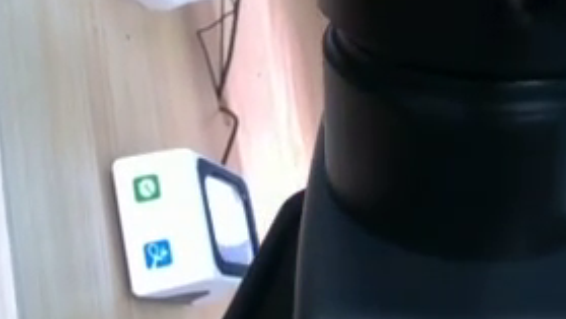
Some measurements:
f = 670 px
Prompt: What is the distance between the camera and the surface at (19, 265)?
Response: 35.8 centimetres.

Prompt: Find out if the scanner at pixel (191, 230) is farther than 100 centimetres from the camera
True or false?
Response: False.

Prompt: What's the depth of the surface at (234, 238) in this frame?
Response: 50.9 centimetres.

Prompt: In this picture, how far from the camera is the surface at (506, 169)?
Response: 6.4 centimetres.

